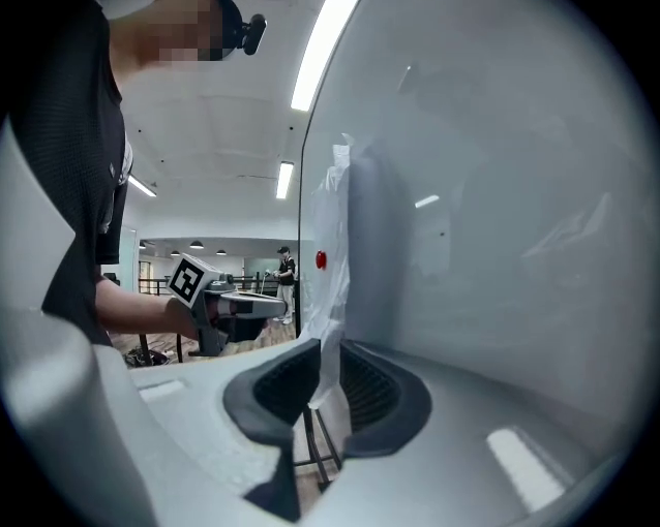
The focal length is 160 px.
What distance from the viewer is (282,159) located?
300.8cm

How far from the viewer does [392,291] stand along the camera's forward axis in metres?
0.093

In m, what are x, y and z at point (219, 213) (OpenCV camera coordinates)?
(-3.141, -1.429, 3.804)

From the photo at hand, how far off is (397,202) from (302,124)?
3.269 meters

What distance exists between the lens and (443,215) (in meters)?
0.059

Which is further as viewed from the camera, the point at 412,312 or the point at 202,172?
the point at 202,172

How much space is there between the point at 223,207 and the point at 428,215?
5126mm

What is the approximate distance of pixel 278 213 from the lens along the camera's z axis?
424.7 cm

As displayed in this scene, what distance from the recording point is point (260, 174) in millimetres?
3382

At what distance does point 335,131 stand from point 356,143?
0.098 meters

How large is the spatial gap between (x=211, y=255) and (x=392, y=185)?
6660mm

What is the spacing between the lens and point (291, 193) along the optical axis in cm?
422.4

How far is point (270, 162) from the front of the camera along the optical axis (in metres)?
3.066

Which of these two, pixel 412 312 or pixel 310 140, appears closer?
pixel 412 312

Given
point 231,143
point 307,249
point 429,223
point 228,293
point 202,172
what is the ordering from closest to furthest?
point 429,223, point 228,293, point 307,249, point 231,143, point 202,172

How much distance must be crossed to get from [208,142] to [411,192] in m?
4.142

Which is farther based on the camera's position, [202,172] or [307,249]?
[202,172]

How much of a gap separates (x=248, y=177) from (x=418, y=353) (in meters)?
4.587

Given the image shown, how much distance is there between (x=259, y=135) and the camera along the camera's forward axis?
234.6cm

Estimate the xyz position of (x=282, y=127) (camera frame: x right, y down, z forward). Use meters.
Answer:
(-0.858, -2.475, 2.241)

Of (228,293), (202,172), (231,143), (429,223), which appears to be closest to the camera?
(429,223)

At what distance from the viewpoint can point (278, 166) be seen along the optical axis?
3209 millimetres

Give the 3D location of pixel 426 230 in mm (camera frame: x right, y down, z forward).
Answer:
(47, -16, 68)
